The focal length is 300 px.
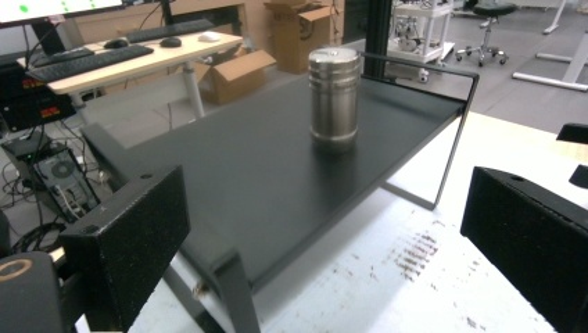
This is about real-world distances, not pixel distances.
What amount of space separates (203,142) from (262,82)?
2.387m

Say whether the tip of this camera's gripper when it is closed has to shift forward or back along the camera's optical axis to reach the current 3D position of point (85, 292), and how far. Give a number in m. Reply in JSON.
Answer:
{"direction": "back", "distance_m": 0.054}

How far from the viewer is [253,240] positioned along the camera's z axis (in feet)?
0.614

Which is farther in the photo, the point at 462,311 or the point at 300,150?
the point at 462,311

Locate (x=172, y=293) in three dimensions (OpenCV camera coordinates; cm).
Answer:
(-13.1, 13.6, 32.3)

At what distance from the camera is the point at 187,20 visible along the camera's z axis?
2.305 m

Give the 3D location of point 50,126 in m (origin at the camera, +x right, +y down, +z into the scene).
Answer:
(-1.776, -0.291, 2.175)

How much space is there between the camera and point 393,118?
0.308 metres

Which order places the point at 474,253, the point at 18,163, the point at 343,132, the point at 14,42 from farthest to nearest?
the point at 14,42
the point at 18,163
the point at 474,253
the point at 343,132

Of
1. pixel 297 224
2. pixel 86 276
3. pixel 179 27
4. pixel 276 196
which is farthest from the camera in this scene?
pixel 179 27

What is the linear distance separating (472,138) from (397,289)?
0.365m

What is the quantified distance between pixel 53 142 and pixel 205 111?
1.060m

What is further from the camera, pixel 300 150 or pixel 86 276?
pixel 300 150

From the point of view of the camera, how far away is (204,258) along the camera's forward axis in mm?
138

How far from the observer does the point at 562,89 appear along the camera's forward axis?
2.248 metres

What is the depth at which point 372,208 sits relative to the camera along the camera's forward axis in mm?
413

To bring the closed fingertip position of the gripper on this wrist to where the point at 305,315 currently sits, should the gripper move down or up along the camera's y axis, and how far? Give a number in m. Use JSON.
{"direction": "down", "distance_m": 0.139}

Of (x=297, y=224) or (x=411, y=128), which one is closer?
(x=297, y=224)

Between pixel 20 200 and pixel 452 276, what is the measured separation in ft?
6.887

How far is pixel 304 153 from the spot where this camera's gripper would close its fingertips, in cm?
15.1

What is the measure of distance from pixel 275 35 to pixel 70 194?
216.6 centimetres

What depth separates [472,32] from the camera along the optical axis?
3.729 metres

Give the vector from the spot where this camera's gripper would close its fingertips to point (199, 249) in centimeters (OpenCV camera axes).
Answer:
(-5.5, 3.2, 3.0)

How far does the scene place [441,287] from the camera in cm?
31.3

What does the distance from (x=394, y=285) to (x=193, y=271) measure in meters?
0.237

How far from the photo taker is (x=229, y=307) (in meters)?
0.148

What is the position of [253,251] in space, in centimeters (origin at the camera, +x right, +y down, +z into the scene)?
(-2.5, 5.1, 18.0)
